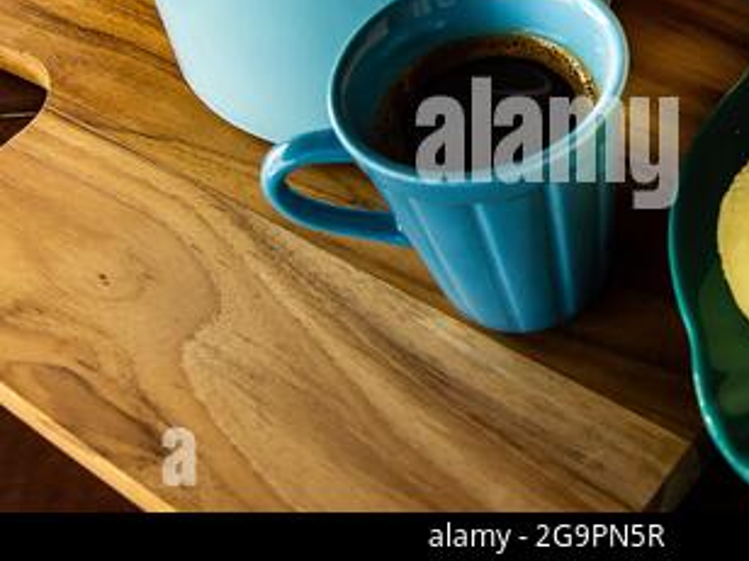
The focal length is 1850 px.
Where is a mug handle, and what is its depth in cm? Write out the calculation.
Pixel: (314, 207)
Edge pixels: (271, 151), (407, 244)
Size in the image = √((407 - 271)² + (244 - 151)²) = 165 px
Real size ≈ 4.2 cm
Depth = focal length × real size / size in the image = 1850 × 4.2 / 165 = 47.1 cm
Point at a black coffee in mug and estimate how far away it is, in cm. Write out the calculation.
Pixel: (480, 91)
Edge pixels: (375, 122), (587, 71)
Size in the image = √((587 - 375)² + (122 - 71)²) = 218 px
Real size ≈ 5.6 cm
Depth = focal length × real size / size in the image = 1850 × 5.6 / 218 = 47.5 cm
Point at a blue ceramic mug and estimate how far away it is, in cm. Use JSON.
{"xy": [492, 214], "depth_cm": 44.7}
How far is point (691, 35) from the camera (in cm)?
56.7
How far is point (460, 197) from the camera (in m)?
0.438
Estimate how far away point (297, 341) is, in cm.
49.8
